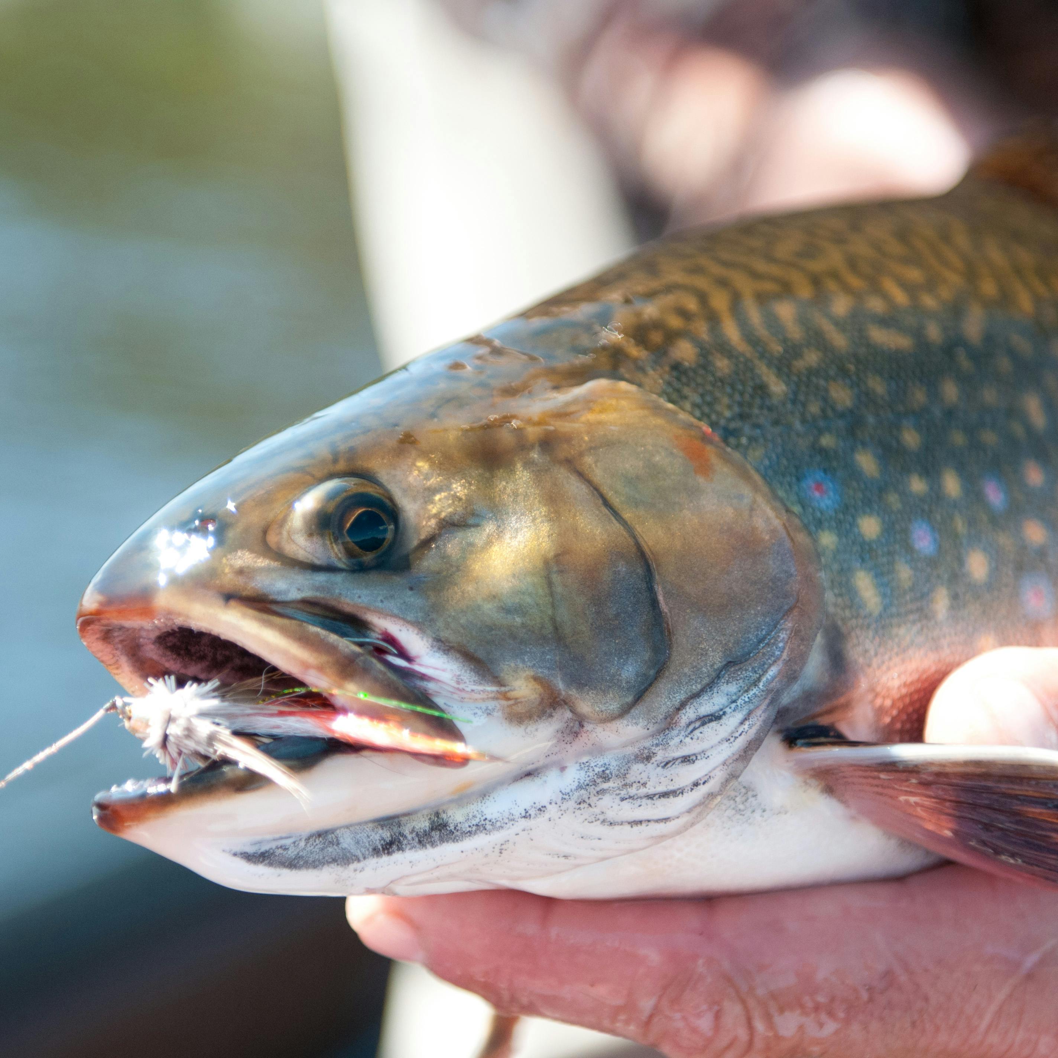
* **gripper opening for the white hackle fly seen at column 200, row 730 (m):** 0.014
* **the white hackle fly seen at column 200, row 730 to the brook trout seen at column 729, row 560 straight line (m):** 0.079
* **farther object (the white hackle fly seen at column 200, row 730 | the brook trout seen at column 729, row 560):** brook trout
